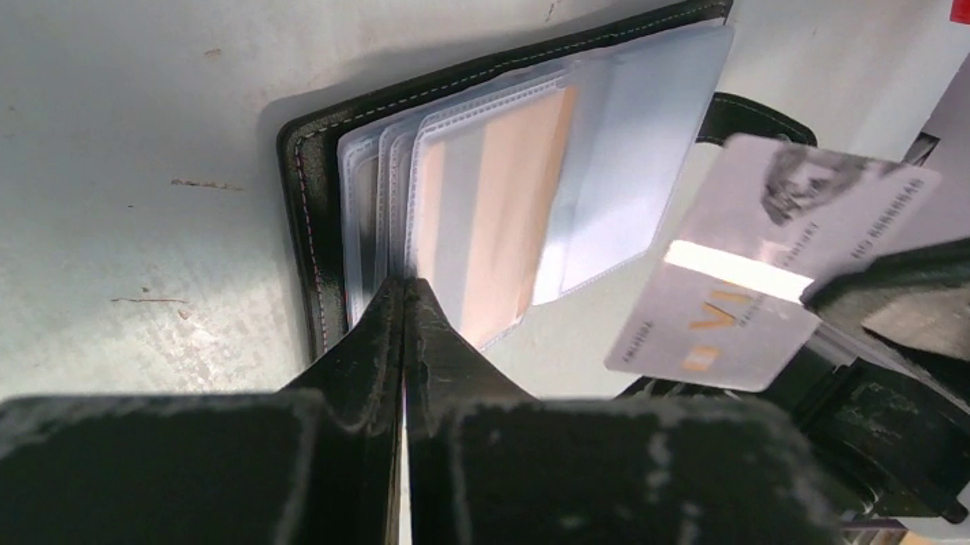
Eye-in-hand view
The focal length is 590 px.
After spinning the image a full circle, would the black wallet lie right or left of centre? Right
If the robot grabbed at the view's centre and missed the black wallet, which way should the next attempt move, left or right? Right
